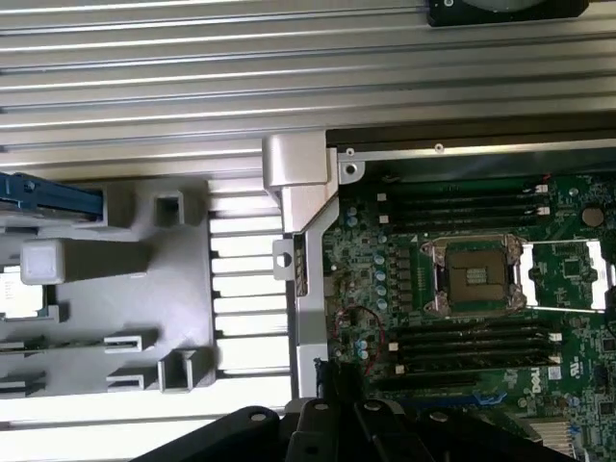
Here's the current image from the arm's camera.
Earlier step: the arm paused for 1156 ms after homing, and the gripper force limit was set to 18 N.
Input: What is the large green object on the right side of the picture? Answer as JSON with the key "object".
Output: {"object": "motherboard"}
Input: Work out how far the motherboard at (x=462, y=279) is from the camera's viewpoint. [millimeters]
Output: 355
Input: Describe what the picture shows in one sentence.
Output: A black gripper is above a workspace with a green computer motherboard in a metal case on the right, a grey tray holding parts on the left, and ridged metal surfaces around them.
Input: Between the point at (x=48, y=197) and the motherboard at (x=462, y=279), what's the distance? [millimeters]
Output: 349
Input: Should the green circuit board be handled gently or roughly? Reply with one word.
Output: Gently
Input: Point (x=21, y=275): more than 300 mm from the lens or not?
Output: No.
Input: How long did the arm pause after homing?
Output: 1156 ms
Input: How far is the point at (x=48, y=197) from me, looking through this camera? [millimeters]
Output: 269
